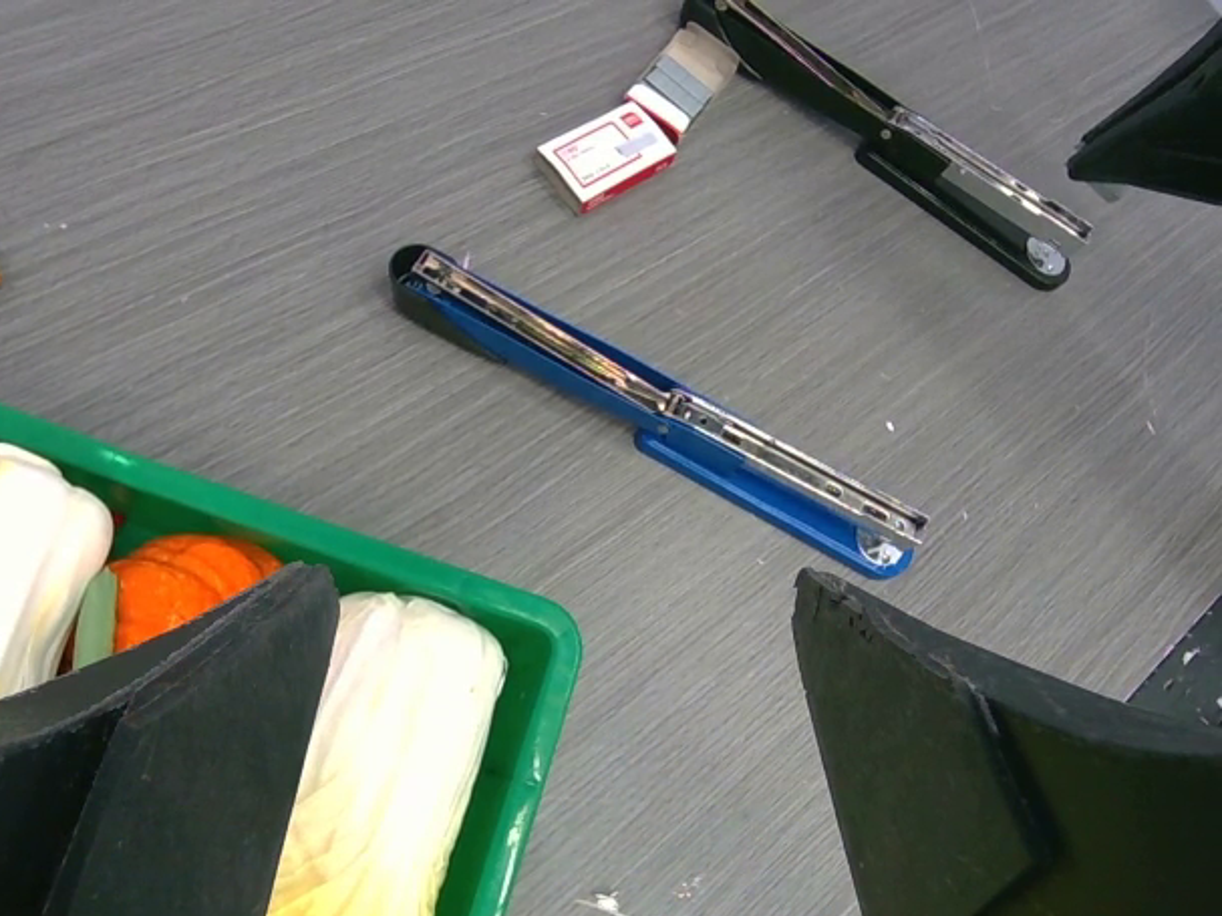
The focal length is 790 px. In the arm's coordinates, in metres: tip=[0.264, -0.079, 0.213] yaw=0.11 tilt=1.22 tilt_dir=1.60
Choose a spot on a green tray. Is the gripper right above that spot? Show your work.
Green tray: at (160, 498)
Spot straight below the gripper: (479, 663)
Offset right in the picture ≈ -0.111 m
Offset up in the picture ≈ 0.053 m
Picture right, in the arm's axes = (cos(yaw), sin(yaw)) = (cos(0.11), sin(0.11)) = (0.994, 0.110)
Picture up, in the arm's axes = (-sin(yaw), cos(yaw)) = (-0.110, 0.994)
Move = offset right * picture right + offset up * picture up = -0.111 * (0.994, 0.110) + 0.053 * (-0.110, 0.994) = (-0.116, 0.040) m
Goal = tip + move = (0.264, -0.079) + (-0.116, 0.040) = (0.148, -0.039) m
Length of the move = sqrt((-0.116)^2 + 0.040^2) = 0.123 m
Lined up (within 0.02 m)? 0.123 >= 0.02, so no
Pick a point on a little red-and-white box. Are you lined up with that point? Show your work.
Little red-and-white box: at (621, 149)
Spot straight below the gripper: (479, 663)
Offset right in the picture ≈ 0.071 m
Offset up in the picture ≈ 0.275 m
Picture right, in the arm's axes = (cos(yaw), sin(yaw)) = (cos(0.11), sin(0.11)) = (0.994, 0.110)
Picture up, in the arm's axes = (-sin(yaw), cos(yaw)) = (-0.110, 0.994)
Move = offset right * picture right + offset up * picture up = 0.071 * (0.994, 0.110) + 0.275 * (-0.110, 0.994) = (0.040, 0.281) m
Goal = tip + move = (0.264, -0.079) + (0.040, 0.281) = (0.304, 0.202) m
Length of the move = sqrt(0.040^2 + 0.281^2) = 0.284 m
Lined up (within 0.02 m)? 0.284 >= 0.02, so no
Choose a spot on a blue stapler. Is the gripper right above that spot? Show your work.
Blue stapler: at (800, 494)
Spot straight below the gripper: (479, 663)
Offset right in the picture ≈ 0.157 m
Offset up in the picture ≈ 0.089 m
Picture right, in the arm's axes = (cos(yaw), sin(yaw)) = (cos(0.11), sin(0.11)) = (0.994, 0.110)
Picture up, in the arm's axes = (-sin(yaw), cos(yaw)) = (-0.110, 0.994)
Move = offset right * picture right + offset up * picture up = 0.157 * (0.994, 0.110) + 0.089 * (-0.110, 0.994) = (0.146, 0.106) m
Goal = tip + move = (0.264, -0.079) + (0.146, 0.106) = (0.410, 0.027) m
Length of the move = sqrt(0.146^2 + 0.106^2) = 0.180 m
Lined up (within 0.02 m)? 0.180 >= 0.02, so no
